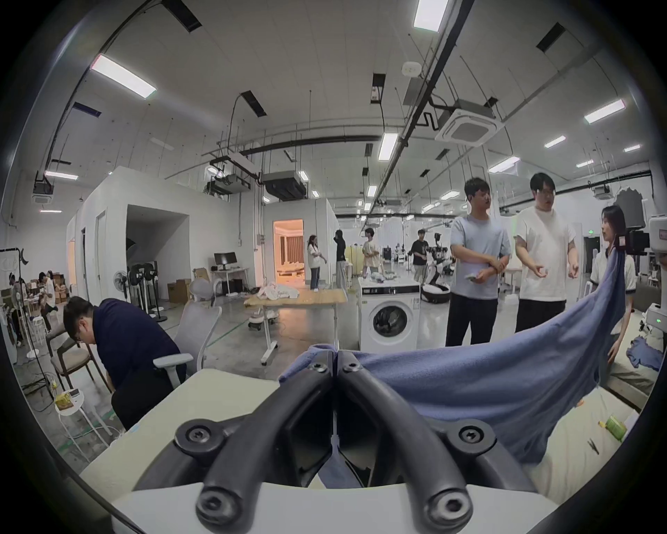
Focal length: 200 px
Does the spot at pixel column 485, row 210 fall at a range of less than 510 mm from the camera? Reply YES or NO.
NO
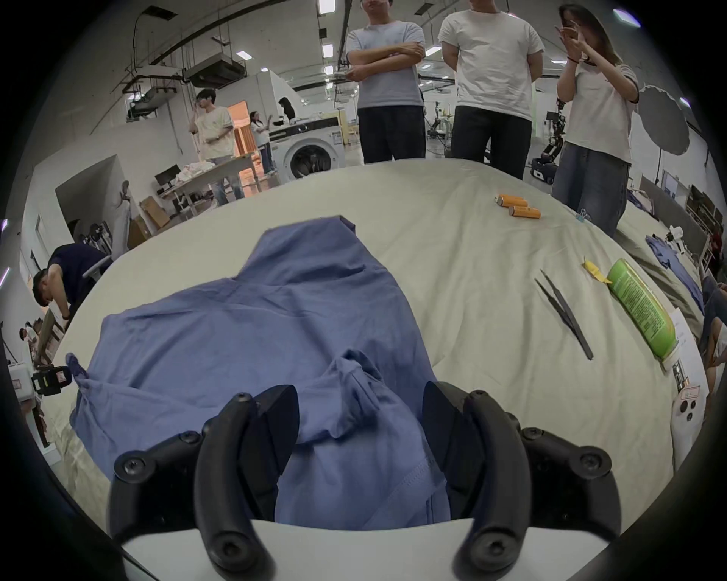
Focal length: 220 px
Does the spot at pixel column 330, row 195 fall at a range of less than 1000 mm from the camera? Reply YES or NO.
YES
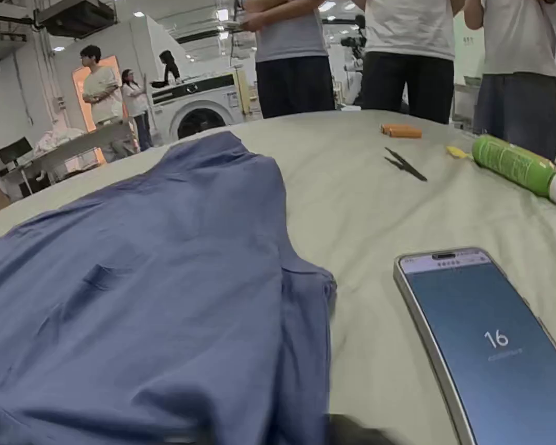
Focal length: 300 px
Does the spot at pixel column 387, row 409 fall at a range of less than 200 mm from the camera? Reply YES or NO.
YES
